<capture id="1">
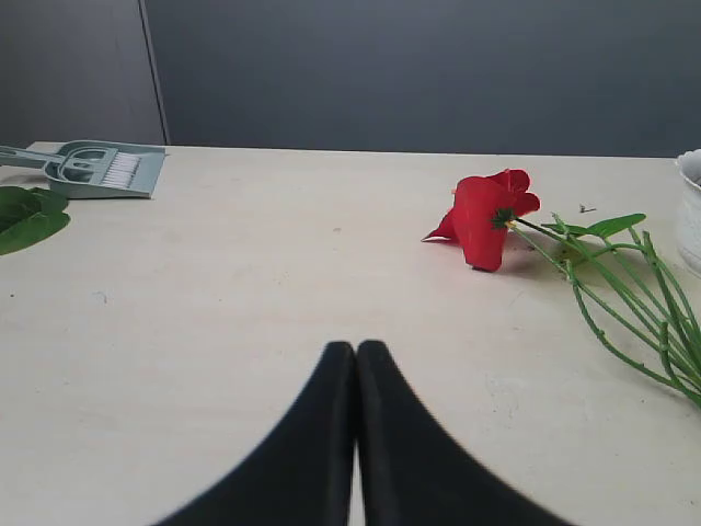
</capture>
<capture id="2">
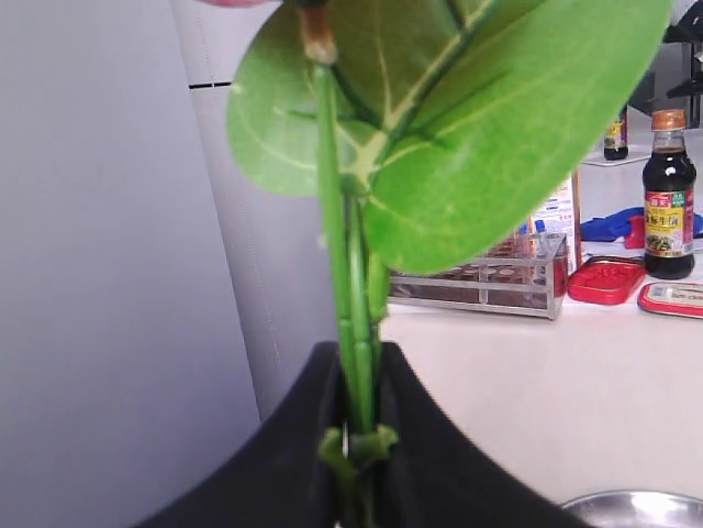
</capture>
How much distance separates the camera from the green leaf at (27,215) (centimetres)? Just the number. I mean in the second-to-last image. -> 50.8
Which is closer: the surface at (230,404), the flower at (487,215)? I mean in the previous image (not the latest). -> surface at (230,404)
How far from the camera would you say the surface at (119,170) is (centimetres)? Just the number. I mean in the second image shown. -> 79.6
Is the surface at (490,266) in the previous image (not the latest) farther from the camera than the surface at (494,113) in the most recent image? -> Yes.
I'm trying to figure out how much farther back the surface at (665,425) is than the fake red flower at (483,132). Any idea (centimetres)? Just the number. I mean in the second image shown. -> 42.0
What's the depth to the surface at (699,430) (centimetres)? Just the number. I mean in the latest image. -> 50.7
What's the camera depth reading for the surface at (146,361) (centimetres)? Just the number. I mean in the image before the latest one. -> 36.2
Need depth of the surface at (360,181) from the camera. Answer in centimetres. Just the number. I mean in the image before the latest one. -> 60.2
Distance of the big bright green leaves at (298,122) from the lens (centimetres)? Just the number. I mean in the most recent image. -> 11.2
